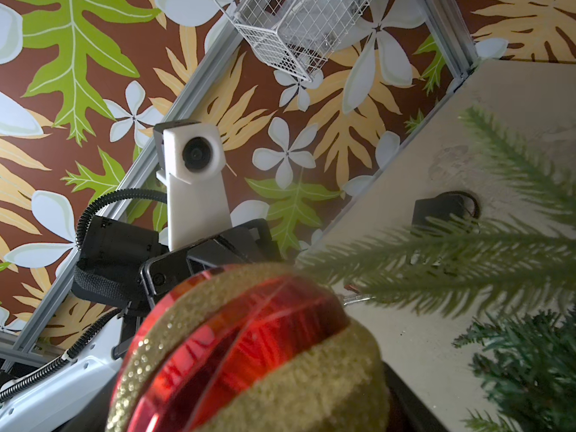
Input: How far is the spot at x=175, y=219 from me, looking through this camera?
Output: That's 19.6 centimeters.
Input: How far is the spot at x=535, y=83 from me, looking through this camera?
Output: That's 53.2 centimeters.
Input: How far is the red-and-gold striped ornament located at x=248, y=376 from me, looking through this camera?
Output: That's 5.8 centimeters.
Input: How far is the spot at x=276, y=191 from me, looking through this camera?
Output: That's 64.7 centimeters.
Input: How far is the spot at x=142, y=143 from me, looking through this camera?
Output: That's 48.9 centimeters.
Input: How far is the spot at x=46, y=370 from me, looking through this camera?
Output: That's 27.0 centimeters.
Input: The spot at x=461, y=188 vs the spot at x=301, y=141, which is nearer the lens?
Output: The closer one is the spot at x=461, y=188.
